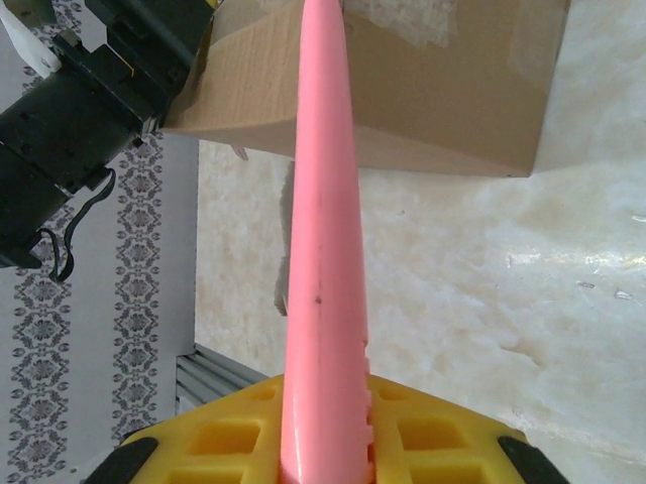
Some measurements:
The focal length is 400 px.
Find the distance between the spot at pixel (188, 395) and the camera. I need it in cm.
66.6 cm

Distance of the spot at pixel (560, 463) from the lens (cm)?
21.7 cm

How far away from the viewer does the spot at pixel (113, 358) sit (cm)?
65.1 cm

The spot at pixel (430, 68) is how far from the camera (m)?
0.162 m

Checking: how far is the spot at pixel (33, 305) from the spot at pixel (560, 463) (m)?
0.673 m

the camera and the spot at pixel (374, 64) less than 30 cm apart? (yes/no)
yes

